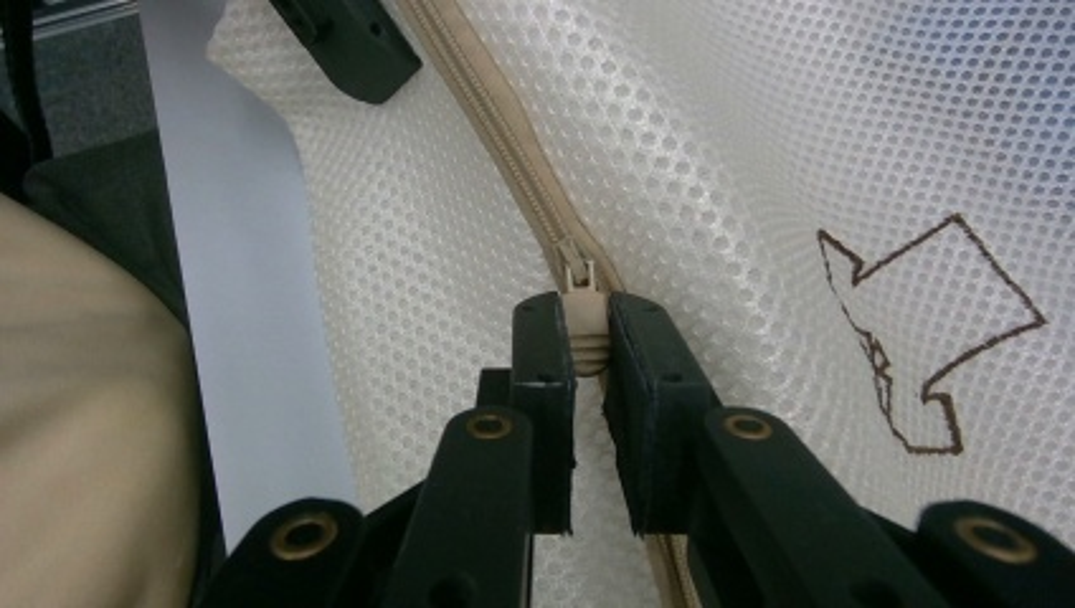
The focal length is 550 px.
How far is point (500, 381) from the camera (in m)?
0.08
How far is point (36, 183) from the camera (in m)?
0.27
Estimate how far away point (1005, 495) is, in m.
0.13
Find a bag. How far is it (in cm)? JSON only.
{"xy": [792, 160], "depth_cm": 16.6}
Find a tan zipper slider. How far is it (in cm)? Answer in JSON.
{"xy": [584, 300], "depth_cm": 9.5}
